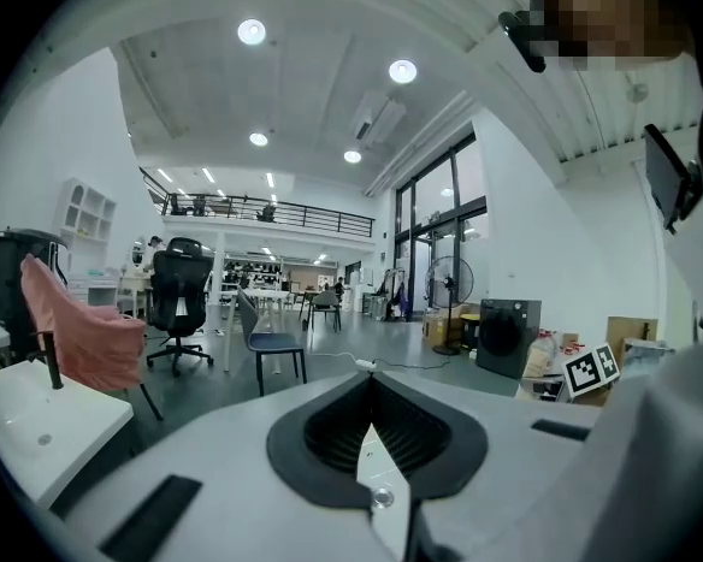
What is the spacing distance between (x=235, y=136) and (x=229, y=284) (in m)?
4.738

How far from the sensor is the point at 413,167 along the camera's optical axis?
4414mm

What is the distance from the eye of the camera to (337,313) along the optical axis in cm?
349.6

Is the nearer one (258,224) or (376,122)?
(376,122)

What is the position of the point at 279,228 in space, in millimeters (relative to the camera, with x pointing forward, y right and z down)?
(5548, -2296, -1689)

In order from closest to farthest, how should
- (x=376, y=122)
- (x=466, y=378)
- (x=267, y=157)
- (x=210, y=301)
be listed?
(x=466, y=378), (x=376, y=122), (x=210, y=301), (x=267, y=157)

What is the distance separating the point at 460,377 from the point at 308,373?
1.527 m

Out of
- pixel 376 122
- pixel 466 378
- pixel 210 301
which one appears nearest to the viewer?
pixel 466 378

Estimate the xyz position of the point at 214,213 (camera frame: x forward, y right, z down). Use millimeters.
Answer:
(5317, -4706, -2304)

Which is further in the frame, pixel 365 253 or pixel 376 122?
pixel 365 253

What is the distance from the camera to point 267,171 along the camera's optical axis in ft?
19.198

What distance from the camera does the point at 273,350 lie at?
1.117 m

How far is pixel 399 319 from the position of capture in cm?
469.6

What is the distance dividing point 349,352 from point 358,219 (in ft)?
17.497

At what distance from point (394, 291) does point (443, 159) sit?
373.8cm

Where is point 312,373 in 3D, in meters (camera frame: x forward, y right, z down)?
(1.628, -0.387, 0.891)

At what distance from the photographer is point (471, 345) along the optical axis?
227.8cm

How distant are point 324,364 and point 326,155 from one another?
633.5cm

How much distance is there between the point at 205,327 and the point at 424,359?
3.394 metres

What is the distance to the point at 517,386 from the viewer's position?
3.828ft

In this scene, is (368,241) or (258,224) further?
(368,241)

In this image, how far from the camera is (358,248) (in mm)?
6386

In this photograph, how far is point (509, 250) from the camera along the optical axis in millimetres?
2082
